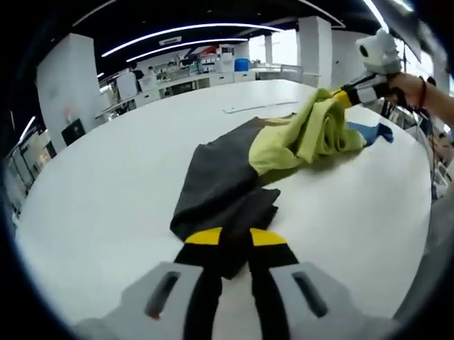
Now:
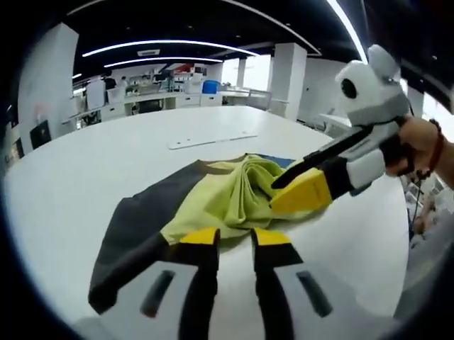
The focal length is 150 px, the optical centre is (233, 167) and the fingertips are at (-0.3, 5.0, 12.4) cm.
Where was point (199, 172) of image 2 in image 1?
[258, 125]
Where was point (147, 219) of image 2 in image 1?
[228, 156]
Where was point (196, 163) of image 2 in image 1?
[254, 119]
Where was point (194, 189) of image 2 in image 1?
[258, 135]
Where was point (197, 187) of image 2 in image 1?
[261, 134]
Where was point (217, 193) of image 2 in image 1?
[284, 133]
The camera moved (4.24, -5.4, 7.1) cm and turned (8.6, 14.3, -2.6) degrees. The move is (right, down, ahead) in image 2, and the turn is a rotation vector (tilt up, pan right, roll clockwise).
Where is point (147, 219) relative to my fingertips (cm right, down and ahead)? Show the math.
Match in image 1: (228, 156)
Lens distortion: too large to triangulate
Estimated depth ≈ 16.6 cm
Right of the camera ≈ -11.3 cm
Down from the camera ≈ 7.0 cm
From the fingertips = (right, down, depth) - fingertips = (-11.3, 7.0, 16.6) - (-0.3, 5.0, 12.4) = (-11.0, 2.0, 4.2) cm
If I closed now, would that point be between the fingertips? no
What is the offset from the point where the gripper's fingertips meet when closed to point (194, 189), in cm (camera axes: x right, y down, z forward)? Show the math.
Match in image 1: (258, 135)
Lens distortion: too large to triangulate
Estimated depth ≈ 22.9 cm
Right of the camera ≈ -6.2 cm
Down from the camera ≈ 3.5 cm
From the fingertips = (right, down, depth) - fingertips = (-6.2, 3.5, 22.9) - (-0.3, 5.0, 12.4) = (-5.9, -1.5, 10.5) cm
If I closed now, would that point be between the fingertips? no
